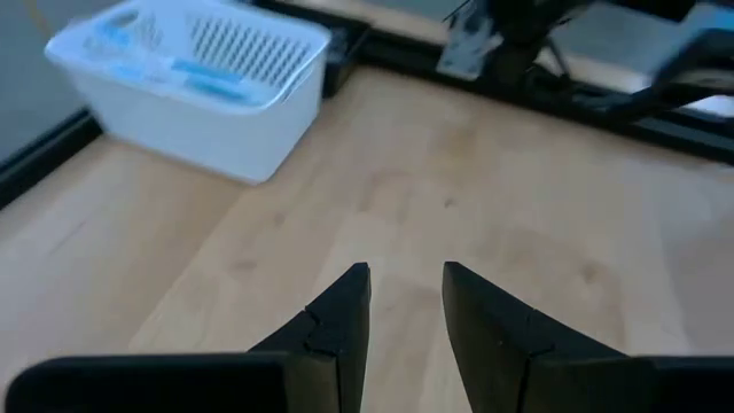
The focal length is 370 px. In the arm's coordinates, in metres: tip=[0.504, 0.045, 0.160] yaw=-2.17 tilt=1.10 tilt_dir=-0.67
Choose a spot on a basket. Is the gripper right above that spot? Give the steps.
Basket: pixel (208, 49)
Spot straight below the gripper: below the picture
Offset right in the picture: about -0.172 m
Offset up in the picture: about 0.331 m
Picture right, in the arm's axes = (cos(yaw), sin(yaw)) = (cos(-2.17), sin(-2.17)) = (-0.564, -0.826)
Picture up, in the arm's axes = (-sin(yaw), cos(yaw)) = (0.826, -0.564)
Move = offset right * picture right + offset up * picture up = -0.172 * (-0.564, -0.826) + 0.331 * (0.826, -0.564) = (0.370, -0.045) m
New position = tip + move = (0.504, 0.045) + (0.370, -0.045) = (0.874, 0.000) m
Distance to move = sqrt(0.370^2 + (-0.045)^2) = 0.373 m
Lined up (within 0.02 m)? 0.373 >= 0.02, so no
